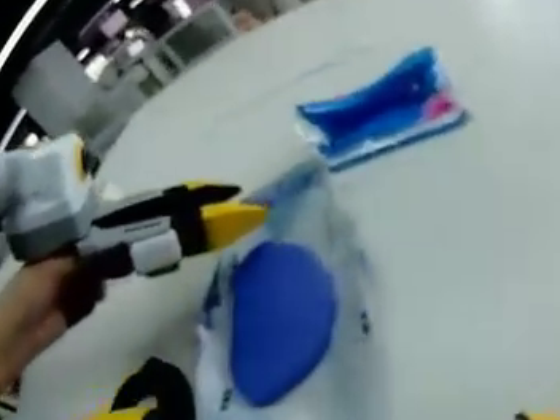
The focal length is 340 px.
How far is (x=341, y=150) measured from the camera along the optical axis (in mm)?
273

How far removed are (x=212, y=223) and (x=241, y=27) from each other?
89.02 inches

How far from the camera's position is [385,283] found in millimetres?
180

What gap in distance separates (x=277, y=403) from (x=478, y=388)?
0.109m

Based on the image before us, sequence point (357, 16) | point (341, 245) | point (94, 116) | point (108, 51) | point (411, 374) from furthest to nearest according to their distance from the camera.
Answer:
point (108, 51), point (94, 116), point (357, 16), point (341, 245), point (411, 374)

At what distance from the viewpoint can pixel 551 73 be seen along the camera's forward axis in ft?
0.706

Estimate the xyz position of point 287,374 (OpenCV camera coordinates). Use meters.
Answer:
(0.002, 0.088, 0.167)

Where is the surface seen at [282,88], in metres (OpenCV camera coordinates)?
(-0.001, -0.173, 0.458)

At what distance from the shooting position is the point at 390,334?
0.523ft

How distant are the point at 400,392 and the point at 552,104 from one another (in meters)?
0.244

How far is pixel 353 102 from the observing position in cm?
27.4

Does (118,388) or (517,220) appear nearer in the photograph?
(517,220)

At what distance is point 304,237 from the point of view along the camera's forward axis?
8.72 inches

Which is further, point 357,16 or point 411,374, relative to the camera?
point 357,16

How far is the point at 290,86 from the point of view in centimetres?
44.7

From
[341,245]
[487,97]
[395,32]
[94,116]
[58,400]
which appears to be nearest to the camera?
[341,245]

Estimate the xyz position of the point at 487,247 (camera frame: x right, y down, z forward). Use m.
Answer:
(0.112, 0.017, 0.159)

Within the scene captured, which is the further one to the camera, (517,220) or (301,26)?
(301,26)

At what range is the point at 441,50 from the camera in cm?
32.5

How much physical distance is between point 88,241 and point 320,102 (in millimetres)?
211

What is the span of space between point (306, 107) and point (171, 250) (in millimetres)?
168

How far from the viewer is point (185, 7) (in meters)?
2.779

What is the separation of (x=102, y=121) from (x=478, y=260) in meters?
3.134
